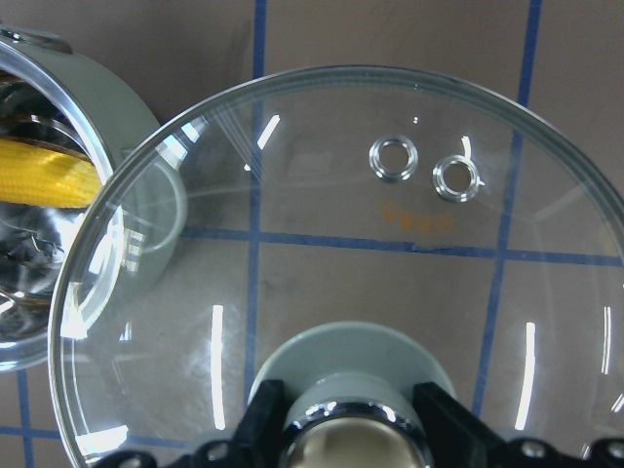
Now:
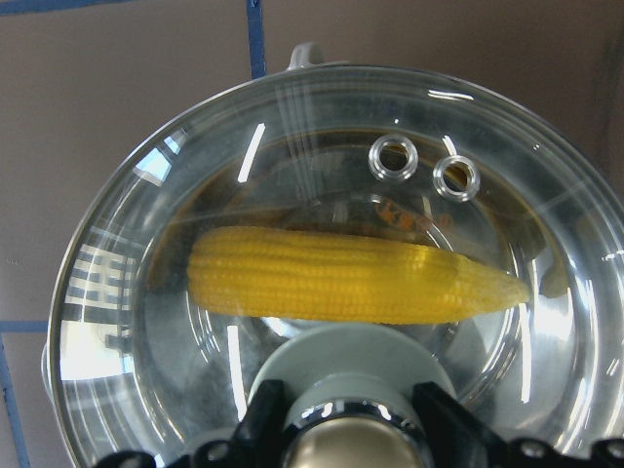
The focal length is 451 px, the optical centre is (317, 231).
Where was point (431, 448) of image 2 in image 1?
on the gripper
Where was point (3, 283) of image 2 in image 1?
out of view
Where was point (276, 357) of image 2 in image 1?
moved
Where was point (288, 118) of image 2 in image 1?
out of view
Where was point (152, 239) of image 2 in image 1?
out of view
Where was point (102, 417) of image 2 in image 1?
out of view
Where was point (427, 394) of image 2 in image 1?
on the gripper
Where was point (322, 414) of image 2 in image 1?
moved
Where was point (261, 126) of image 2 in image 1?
out of view
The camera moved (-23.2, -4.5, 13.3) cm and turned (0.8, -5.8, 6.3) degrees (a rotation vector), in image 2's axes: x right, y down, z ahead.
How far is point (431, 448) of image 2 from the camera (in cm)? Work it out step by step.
In image 1: it moves with the camera, so can't triangulate
Estimated depth ≈ 13.9 cm
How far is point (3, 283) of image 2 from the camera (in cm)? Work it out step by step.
In image 1: out of view, so can't triangulate
Estimated depth ≈ 36.0 cm
